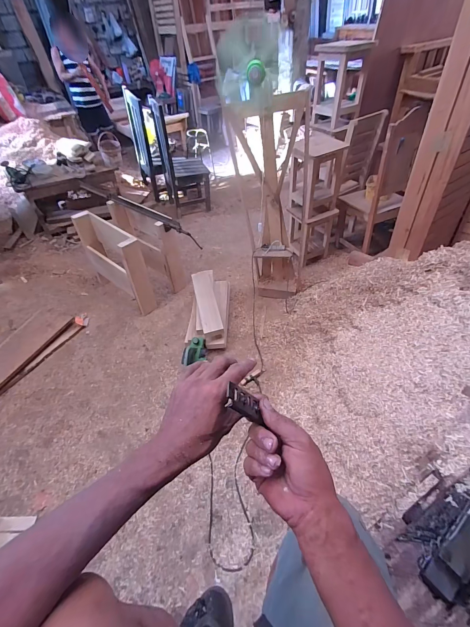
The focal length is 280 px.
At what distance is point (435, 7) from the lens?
5.445 feet

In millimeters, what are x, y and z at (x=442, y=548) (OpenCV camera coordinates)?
(410, 464, 559)

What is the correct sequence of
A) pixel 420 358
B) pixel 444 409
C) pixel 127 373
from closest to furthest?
pixel 444 409, pixel 420 358, pixel 127 373

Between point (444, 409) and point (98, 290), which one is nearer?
point (444, 409)

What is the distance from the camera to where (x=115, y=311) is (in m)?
2.14

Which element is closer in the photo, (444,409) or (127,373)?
(444,409)

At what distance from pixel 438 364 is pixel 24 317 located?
8.433 feet

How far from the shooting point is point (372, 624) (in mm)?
268

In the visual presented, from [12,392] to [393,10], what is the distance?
10.146 ft

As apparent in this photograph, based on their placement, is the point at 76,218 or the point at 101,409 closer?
the point at 101,409

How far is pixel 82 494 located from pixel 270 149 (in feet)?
5.16

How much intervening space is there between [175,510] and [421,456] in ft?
3.44

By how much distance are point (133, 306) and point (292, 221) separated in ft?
4.63

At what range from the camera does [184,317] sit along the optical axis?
212.7 cm

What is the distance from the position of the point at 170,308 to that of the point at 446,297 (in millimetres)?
1702

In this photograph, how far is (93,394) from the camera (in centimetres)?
169.4

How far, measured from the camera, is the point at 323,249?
7.665 ft

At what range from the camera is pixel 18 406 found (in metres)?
1.64

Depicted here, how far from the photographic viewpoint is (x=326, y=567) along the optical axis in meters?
0.29

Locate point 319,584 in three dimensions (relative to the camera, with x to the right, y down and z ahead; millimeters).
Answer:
(86, 277, 289)

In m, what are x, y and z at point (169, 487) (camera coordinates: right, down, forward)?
(-0.314, 0.833, 1.356)

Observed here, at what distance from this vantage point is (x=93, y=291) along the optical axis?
231.5 cm

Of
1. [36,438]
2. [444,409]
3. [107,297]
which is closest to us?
[444,409]
